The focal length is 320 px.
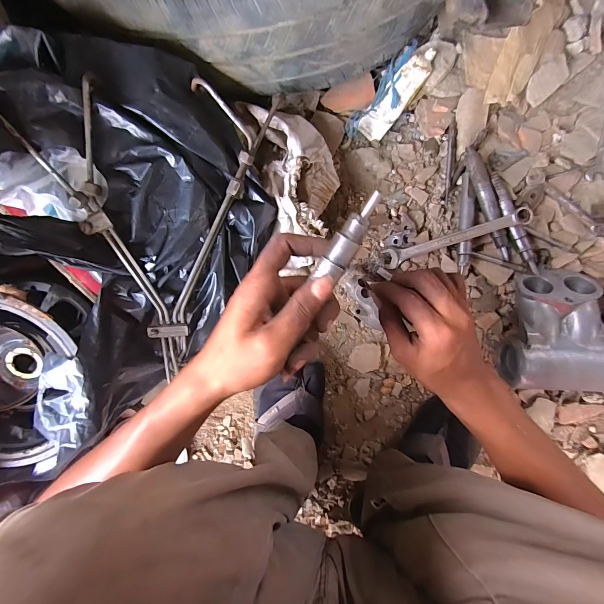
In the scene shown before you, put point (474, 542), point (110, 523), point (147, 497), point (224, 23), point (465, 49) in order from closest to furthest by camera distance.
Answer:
point (110, 523)
point (147, 497)
point (474, 542)
point (224, 23)
point (465, 49)

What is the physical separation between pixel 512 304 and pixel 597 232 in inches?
6.04

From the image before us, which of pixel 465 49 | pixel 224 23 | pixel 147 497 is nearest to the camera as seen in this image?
pixel 147 497

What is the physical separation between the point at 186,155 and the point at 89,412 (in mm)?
318

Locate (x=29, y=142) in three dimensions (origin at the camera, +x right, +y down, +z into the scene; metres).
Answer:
(-0.267, -0.156, 0.311)

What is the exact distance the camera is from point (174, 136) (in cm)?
35.7

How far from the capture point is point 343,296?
0.506 m

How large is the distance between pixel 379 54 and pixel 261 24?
162 mm

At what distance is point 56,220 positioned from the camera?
337 millimetres

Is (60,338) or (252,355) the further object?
(60,338)

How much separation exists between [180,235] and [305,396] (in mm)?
284

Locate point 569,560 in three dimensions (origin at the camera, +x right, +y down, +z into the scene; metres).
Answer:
(0.143, 0.139, 0.170)

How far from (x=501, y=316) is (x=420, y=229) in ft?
0.610

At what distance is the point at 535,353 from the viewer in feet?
1.384

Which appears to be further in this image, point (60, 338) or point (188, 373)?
point (60, 338)

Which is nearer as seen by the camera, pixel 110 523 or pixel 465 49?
pixel 110 523

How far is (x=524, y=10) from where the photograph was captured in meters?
0.307

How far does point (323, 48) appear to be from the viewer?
37.3 cm

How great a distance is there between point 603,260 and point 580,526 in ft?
1.404

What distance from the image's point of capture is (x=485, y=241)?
0.477 metres

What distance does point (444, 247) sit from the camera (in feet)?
1.595

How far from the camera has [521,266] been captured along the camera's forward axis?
1.511 feet

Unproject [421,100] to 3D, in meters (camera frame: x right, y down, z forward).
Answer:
(0.179, -0.303, 0.477)
